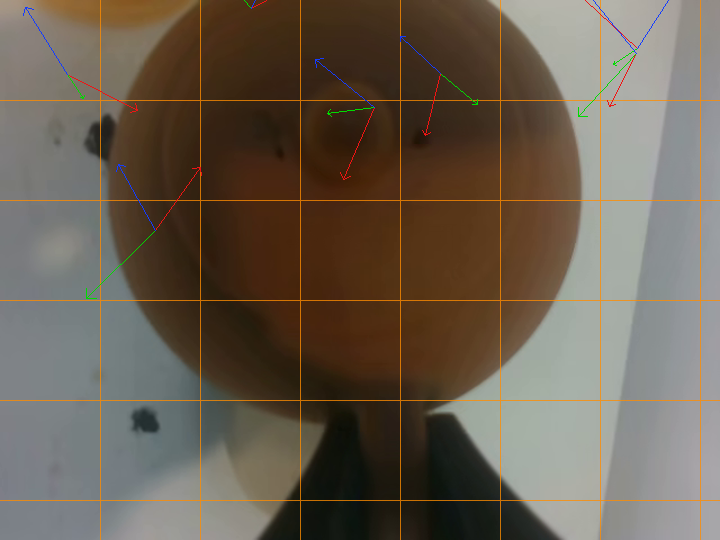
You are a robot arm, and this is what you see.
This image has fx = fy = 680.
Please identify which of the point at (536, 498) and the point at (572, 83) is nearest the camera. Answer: The point at (572, 83).
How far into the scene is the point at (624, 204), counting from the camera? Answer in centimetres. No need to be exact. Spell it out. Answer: Forty-two centimetres.
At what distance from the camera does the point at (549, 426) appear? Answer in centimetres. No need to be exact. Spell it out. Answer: Forty-one centimetres.
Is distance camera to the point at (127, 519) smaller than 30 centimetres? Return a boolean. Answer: True
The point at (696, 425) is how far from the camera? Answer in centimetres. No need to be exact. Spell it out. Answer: Forty-seven centimetres.
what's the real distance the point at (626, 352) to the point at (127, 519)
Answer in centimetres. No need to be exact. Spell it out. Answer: Thirty-seven centimetres.
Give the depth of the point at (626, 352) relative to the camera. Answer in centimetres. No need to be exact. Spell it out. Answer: Forty-seven centimetres.
